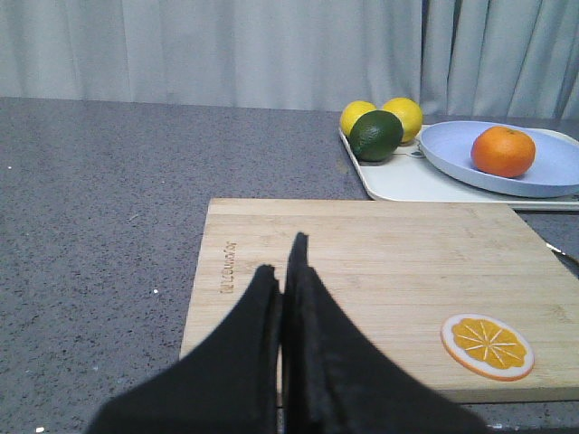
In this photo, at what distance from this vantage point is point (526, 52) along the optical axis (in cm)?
80.5

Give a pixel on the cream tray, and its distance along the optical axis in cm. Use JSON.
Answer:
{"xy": [398, 185], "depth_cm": 56.3}

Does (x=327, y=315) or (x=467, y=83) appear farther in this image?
(x=467, y=83)

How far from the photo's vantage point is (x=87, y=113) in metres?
0.745

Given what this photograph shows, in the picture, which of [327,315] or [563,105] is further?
[563,105]

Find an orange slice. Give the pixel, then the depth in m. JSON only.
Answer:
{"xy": [488, 345], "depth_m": 0.306}

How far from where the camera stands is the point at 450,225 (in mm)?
452

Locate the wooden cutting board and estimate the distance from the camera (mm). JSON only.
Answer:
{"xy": [362, 245], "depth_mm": 410}

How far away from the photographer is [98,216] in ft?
1.516

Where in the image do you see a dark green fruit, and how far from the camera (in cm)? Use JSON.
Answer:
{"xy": [377, 135], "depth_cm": 58.8}

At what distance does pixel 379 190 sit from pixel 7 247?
398 mm

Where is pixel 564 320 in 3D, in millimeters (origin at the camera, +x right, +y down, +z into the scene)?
(206, 93, 336)

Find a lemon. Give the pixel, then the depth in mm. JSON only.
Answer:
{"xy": [403, 117], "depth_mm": 656}

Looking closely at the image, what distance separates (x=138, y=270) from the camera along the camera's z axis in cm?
38.8

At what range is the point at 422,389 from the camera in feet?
0.220

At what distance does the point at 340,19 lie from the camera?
2.502ft

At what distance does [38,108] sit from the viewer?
2.477 ft

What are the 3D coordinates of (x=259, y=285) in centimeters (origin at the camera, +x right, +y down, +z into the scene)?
(-0.8, 2.2, 10.9)

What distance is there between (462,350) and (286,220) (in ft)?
0.666

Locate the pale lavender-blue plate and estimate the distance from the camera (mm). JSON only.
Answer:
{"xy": [452, 149], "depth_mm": 678}

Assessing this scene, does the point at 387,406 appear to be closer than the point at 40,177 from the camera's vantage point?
Yes

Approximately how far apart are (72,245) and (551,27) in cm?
83.1

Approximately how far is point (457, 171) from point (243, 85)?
0.423 m
